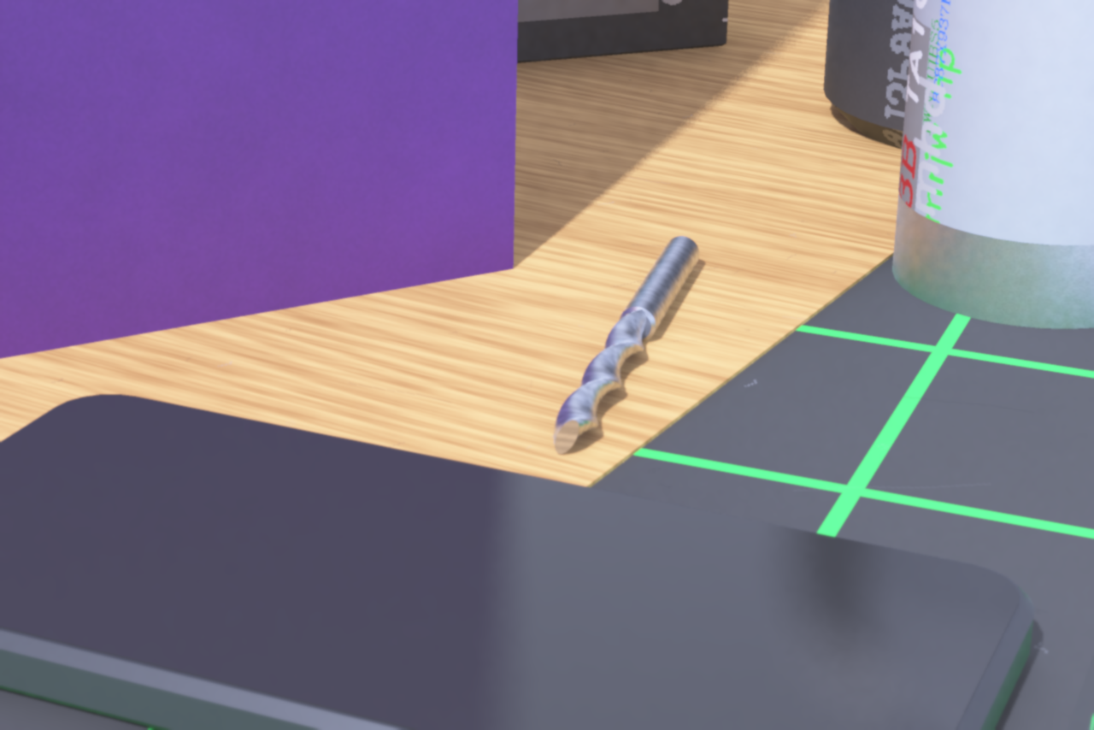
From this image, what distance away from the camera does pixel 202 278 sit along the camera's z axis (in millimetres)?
384

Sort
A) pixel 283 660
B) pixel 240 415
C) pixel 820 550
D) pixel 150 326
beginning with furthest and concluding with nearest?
pixel 150 326
pixel 240 415
pixel 820 550
pixel 283 660

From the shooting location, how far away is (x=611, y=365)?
362 mm

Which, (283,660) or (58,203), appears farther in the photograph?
(58,203)

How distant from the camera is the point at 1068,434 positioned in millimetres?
354

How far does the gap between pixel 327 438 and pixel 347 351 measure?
52mm

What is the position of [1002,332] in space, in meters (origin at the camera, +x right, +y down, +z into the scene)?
(0.077, -0.005, 0.392)

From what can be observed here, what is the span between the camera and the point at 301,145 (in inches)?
15.13

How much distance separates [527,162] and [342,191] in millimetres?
86

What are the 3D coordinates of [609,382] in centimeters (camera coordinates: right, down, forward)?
(1.0, 0.3, 35.5)

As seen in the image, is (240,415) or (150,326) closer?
(240,415)

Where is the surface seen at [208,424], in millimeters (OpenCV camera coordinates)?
(-48, 8, 329)

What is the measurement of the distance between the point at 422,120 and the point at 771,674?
0.508ft

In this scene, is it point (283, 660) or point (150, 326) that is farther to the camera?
point (150, 326)

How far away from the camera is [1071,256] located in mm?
390

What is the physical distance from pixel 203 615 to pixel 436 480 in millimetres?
46

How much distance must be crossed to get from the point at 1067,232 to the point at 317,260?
0.412 feet

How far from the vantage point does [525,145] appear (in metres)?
0.482

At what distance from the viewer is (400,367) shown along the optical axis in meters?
0.371

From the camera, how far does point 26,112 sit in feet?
1.177

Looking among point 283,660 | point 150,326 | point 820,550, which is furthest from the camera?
point 150,326

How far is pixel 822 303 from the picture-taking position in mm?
401

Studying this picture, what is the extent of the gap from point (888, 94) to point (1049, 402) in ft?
0.415
